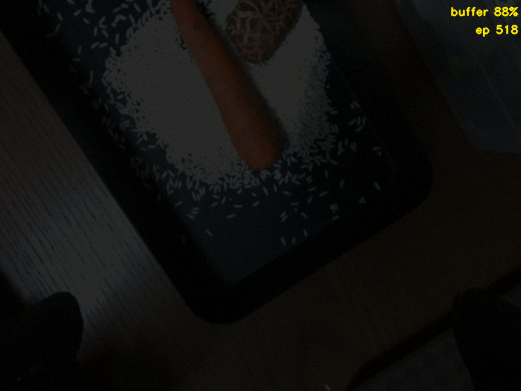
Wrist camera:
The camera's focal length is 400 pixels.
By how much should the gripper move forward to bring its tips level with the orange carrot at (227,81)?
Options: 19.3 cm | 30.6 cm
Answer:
19.3 cm
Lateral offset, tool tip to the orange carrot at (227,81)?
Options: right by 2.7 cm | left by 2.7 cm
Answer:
left by 2.7 cm
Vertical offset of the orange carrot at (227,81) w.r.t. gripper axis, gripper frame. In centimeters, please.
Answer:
Up by 1.1 cm.
